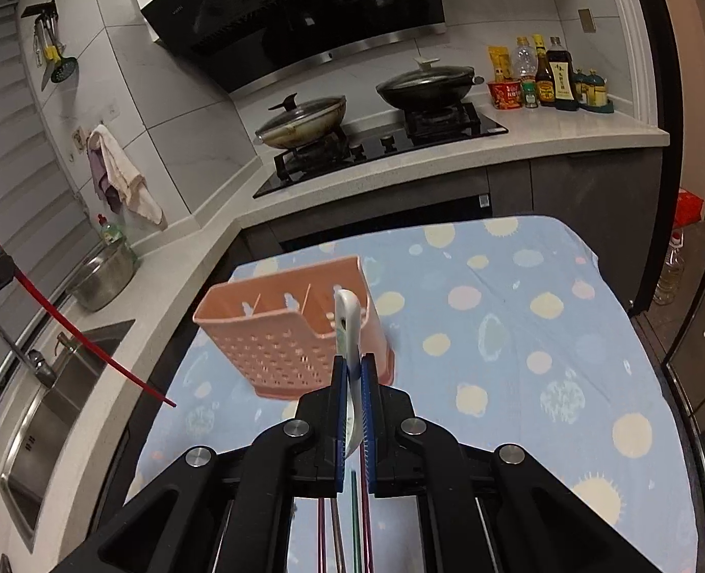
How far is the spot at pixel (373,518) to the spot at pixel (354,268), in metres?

0.241

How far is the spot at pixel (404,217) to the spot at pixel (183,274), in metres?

0.560

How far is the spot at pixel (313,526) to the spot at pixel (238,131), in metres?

1.351

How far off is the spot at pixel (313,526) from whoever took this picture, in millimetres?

238

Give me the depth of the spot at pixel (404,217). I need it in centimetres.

79.9

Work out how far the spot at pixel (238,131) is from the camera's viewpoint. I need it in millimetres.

1159

